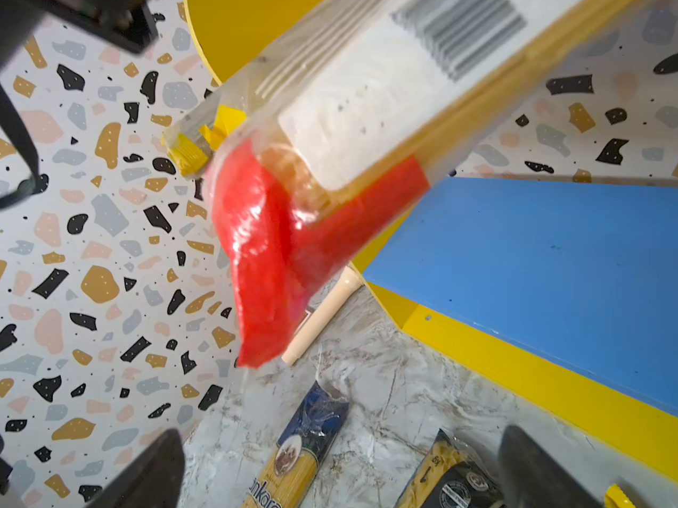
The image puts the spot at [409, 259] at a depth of 48 centimetres.
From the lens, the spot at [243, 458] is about 61 centimetres away.
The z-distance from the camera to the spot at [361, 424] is 53 centimetres.
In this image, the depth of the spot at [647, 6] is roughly 8 centimetres.
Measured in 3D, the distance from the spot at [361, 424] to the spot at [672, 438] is 34 centimetres.
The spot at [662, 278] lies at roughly 29 centimetres from the camera.
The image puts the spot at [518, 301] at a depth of 35 centimetres.
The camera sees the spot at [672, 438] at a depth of 33 centimetres.
